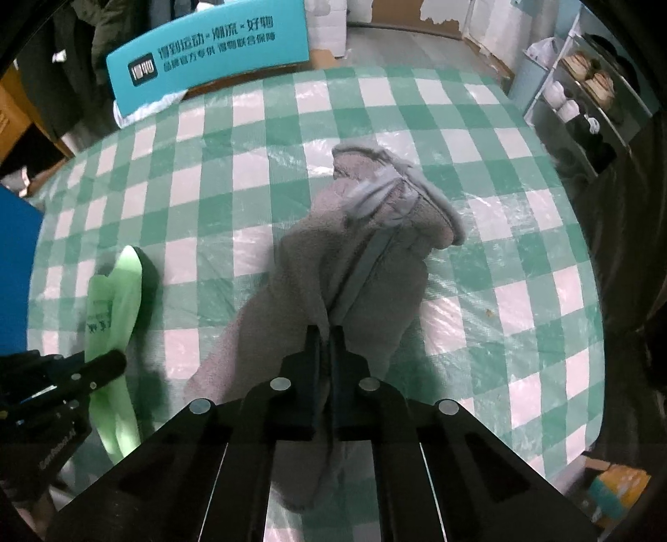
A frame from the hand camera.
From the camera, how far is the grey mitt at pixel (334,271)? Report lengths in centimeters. 13.0 centimeters
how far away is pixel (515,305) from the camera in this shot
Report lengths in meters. 0.143 meters
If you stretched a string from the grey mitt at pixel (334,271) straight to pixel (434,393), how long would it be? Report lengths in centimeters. 9.9 centimeters
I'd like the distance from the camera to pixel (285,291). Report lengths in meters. 0.135 meters
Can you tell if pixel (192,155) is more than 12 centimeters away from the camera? yes
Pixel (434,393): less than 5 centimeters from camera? no
